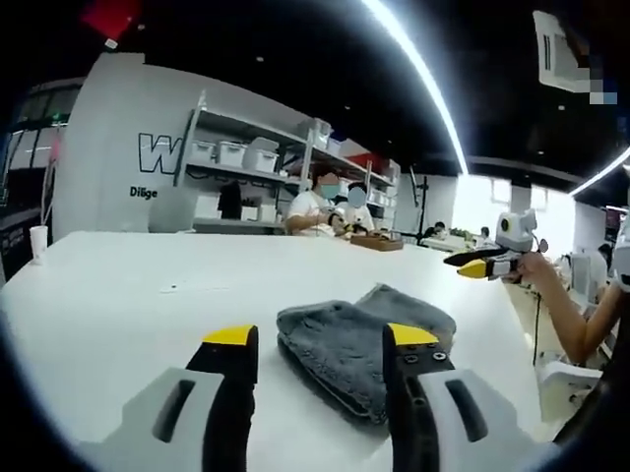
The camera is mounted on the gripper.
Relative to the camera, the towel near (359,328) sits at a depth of 22.4 cm.
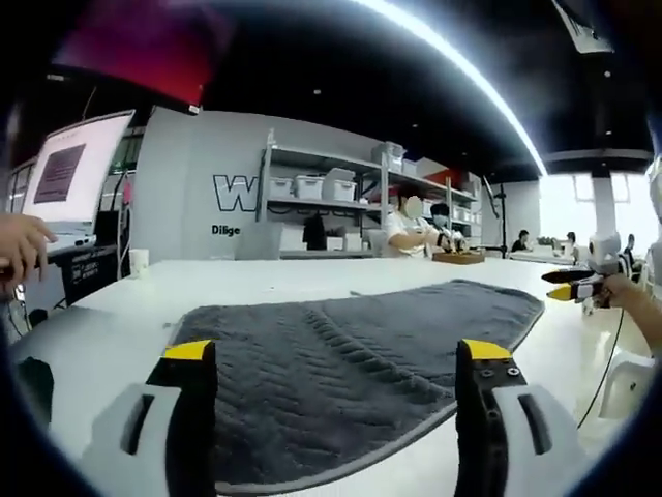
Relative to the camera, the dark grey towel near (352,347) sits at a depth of 24.1 cm.
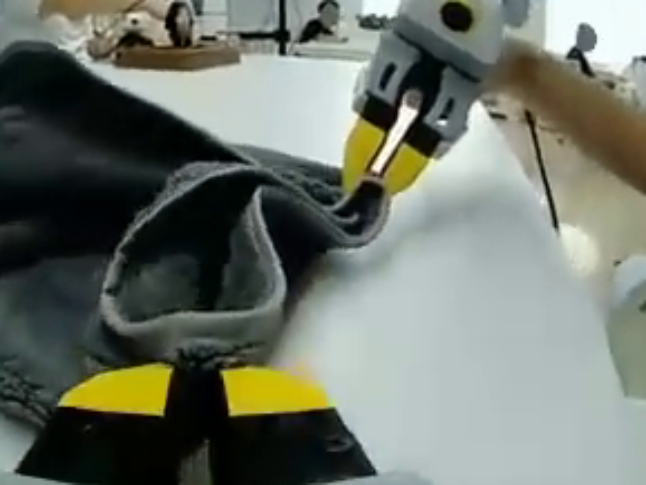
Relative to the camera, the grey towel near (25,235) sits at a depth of 17.6 cm.
